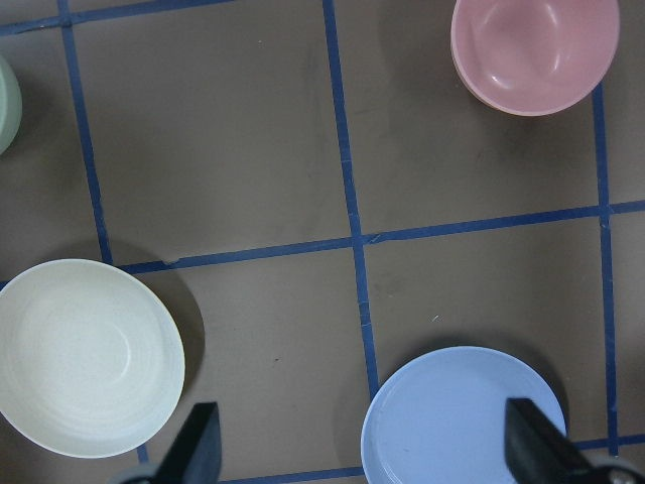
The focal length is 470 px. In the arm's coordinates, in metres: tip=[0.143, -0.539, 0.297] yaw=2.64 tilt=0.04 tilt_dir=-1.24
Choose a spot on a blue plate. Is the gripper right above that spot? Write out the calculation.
Blue plate: pixel (433, 428)
Where the gripper would land: (346, 279)
Error right in the picture ≈ 0.088 m
Error up in the picture ≈ -0.155 m
Picture right, in the arm's axes = (cos(yaw), sin(yaw)) = (cos(2.64), sin(2.64)) = (-0.877, 0.481)
Picture up, in the arm's axes = (-sin(yaw), cos(yaw)) = (-0.481, -0.877)
Move = error right · picture right + error up · picture up = 0.088 · (-0.877, 0.481) + (-0.155) · (-0.481, -0.877) = (-0.003, 0.178) m
Goal = tip + move = (0.143, -0.539) + (-0.003, 0.178) = (0.140, -0.361) m
Length of the move = √((-0.003)² + 0.178²) = 0.178 m
Lined up (within 0.02 m)? 0.178 ≥ 0.02, so no
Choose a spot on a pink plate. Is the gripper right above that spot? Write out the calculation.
Pink plate: pixel (529, 55)
Where the gripper would land: (346, 279)
Error right in the picture ≈ 0.169 m
Error up in the picture ≈ 0.207 m
Picture right, in the arm's axes = (cos(yaw), sin(yaw)) = (cos(2.64), sin(2.64)) = (-0.877, 0.481)
Picture up, in the arm's axes = (-sin(yaw), cos(yaw)) = (-0.481, -0.877)
Move = error right · picture right + error up · picture up = 0.169 · (-0.877, 0.481) + 0.207 · (-0.481, -0.877) = (-0.248, -0.100) m
Goal = tip + move = (0.143, -0.539) + (-0.248, -0.100) = (-0.105, -0.639) m
Length of the move = √((-0.248)² + (-0.100)²) = 0.267 m
Lined up (within 0.02 m)? 0.267 ≥ 0.02, so no
